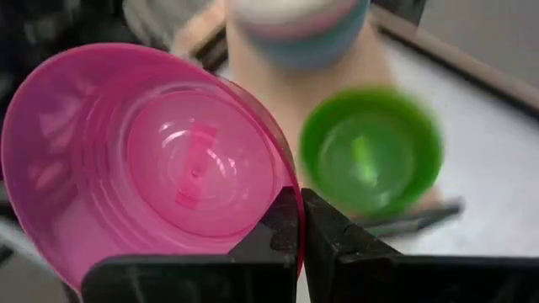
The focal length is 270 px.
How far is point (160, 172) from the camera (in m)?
0.144
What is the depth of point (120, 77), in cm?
12.2
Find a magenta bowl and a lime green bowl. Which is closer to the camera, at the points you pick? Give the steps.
Magenta bowl: pixel (151, 160), depth ~ 14.4 cm
Lime green bowl: pixel (370, 151), depth ~ 27.4 cm
Depths: 14.4 < 27.4
Closer to the camera: magenta bowl
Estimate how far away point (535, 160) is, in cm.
37.6
